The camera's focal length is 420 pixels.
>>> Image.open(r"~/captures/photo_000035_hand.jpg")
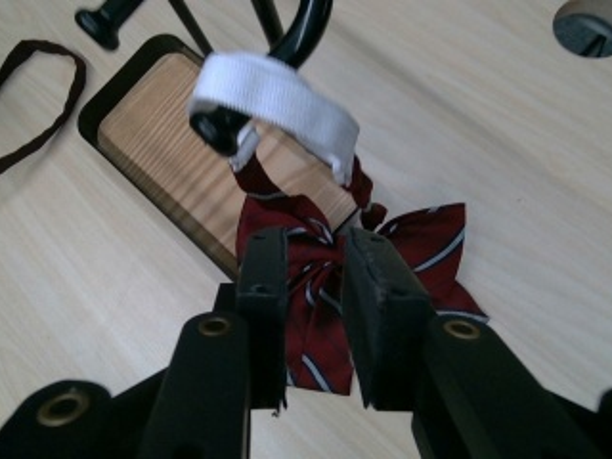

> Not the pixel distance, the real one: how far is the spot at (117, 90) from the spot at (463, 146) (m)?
About 0.252 meters apart.
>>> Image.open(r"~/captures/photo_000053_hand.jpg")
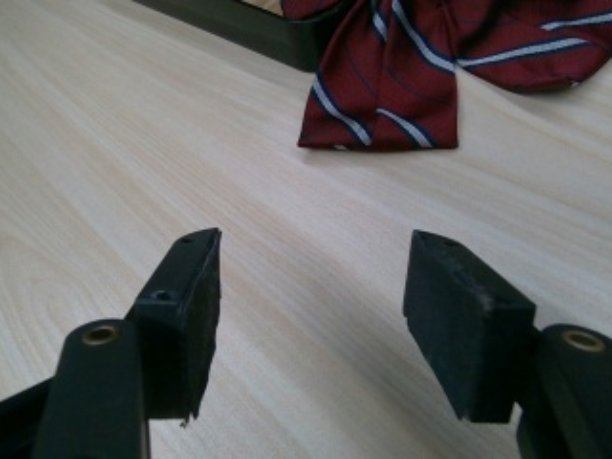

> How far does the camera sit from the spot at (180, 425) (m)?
I'd say 0.143 meters.
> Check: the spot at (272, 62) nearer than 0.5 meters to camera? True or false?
true
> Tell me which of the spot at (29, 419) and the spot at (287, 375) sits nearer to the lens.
The spot at (29, 419) is closest.
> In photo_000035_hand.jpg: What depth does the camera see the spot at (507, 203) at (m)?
About 0.274 meters.
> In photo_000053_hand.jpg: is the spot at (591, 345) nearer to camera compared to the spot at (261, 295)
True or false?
true
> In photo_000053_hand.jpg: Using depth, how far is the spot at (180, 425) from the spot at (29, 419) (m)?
0.091 meters
